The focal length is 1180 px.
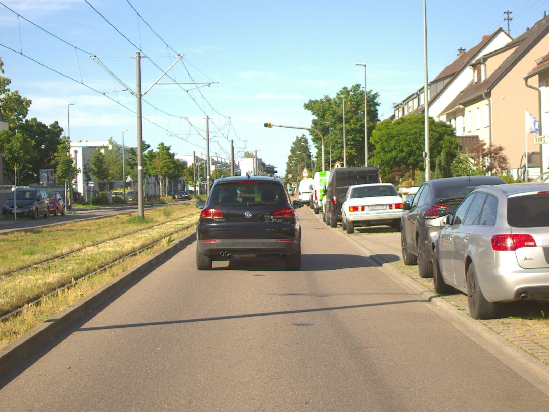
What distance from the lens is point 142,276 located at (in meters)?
18.9

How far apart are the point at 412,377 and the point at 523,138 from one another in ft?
179

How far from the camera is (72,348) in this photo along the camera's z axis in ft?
35.8

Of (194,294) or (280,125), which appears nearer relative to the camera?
(194,294)

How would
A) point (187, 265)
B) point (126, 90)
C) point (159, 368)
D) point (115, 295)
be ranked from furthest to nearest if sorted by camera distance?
point (126, 90)
point (187, 265)
point (115, 295)
point (159, 368)

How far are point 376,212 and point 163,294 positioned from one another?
18574 mm

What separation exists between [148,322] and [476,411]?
225 inches

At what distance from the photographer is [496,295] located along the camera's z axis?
40.9 ft

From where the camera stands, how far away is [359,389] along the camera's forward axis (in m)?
8.91

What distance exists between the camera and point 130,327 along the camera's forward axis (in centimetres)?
1265

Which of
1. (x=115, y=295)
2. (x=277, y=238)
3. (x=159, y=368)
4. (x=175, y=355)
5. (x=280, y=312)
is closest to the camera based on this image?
(x=159, y=368)

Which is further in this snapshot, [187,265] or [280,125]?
[280,125]

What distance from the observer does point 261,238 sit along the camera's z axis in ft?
65.0

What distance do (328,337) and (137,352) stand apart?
2085 mm

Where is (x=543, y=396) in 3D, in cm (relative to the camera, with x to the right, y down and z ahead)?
(197, 139, 863)

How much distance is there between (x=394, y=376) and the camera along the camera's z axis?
943 centimetres

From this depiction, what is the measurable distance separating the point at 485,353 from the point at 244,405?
3331 millimetres

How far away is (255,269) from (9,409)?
1295cm

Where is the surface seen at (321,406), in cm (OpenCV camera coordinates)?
(33, 139, 821)

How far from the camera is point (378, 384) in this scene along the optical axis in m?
9.11

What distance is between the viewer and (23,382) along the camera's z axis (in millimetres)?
9091

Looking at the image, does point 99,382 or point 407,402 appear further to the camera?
point 99,382

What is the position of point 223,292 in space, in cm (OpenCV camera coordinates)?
(-72, 120, 1660)
